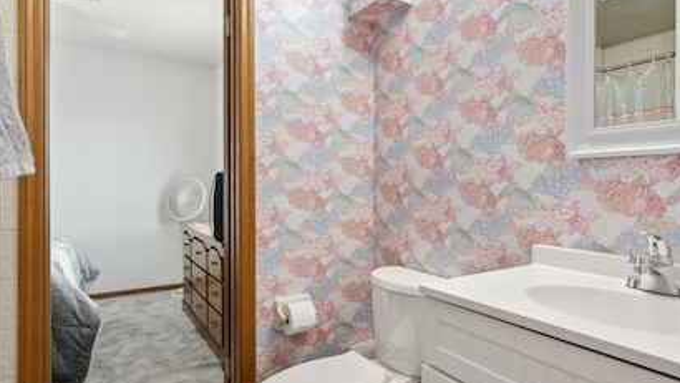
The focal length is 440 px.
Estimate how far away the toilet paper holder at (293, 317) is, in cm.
178.8
